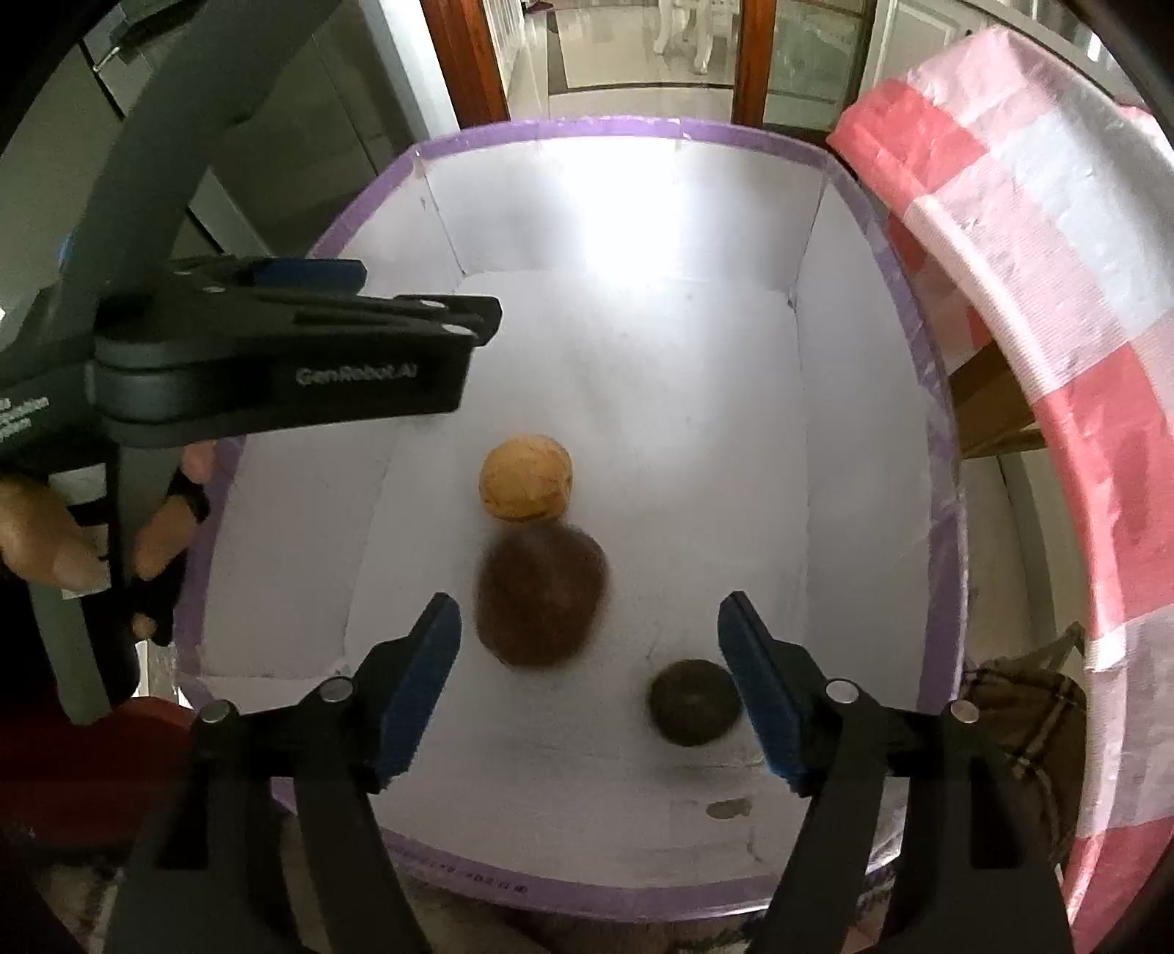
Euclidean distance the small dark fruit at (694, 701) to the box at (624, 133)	290 mm
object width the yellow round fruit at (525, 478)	43 mm
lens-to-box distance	191 mm
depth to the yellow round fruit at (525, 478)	194 mm
